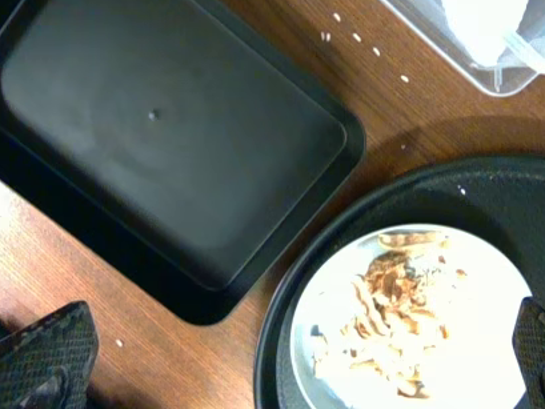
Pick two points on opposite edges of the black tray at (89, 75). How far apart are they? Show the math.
True size ~ 19.4 cm
Edges: (49, 215), (214, 0)
Apparent size = sqrt((214 - 49)**2 + (215 - 0)**2) = 271 px
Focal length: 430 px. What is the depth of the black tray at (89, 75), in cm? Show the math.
Distance = focal length * true size / apparent size = 430 * 19.4 / 271 = 30.8 cm
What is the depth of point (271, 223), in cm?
33.6
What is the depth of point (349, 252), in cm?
32.3
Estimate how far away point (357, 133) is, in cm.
31.9
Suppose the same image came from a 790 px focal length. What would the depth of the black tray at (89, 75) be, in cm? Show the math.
Distance = focal length * true size / apparent size = 790 * 19.4 / 271 = 56.6 cm
